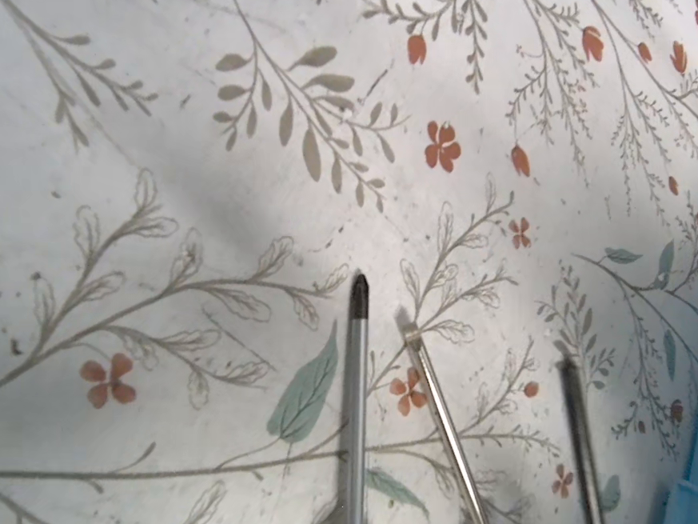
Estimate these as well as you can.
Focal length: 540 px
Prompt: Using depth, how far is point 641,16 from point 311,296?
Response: Around 223 millimetres

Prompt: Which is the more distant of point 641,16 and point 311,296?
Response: Point 641,16

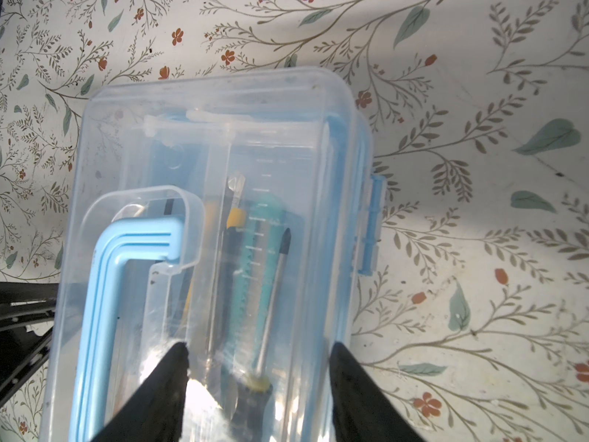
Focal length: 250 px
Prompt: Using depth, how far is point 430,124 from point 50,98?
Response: Around 466 millimetres

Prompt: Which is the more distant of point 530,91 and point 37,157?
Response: Point 37,157

